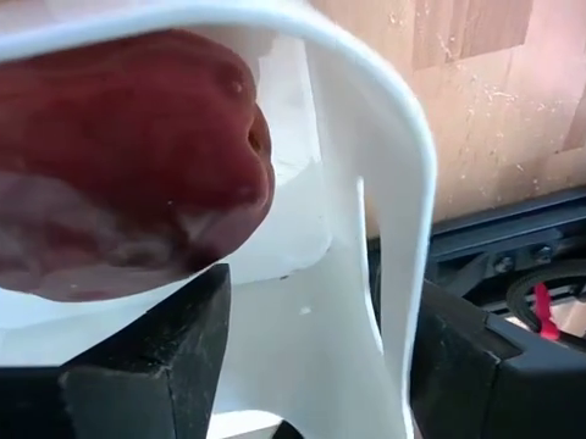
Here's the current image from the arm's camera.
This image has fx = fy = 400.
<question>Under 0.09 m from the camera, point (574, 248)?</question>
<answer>Nope.</answer>
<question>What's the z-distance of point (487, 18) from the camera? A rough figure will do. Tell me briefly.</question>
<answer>Measured from the camera, point (487, 18) is 0.14 m away.</answer>
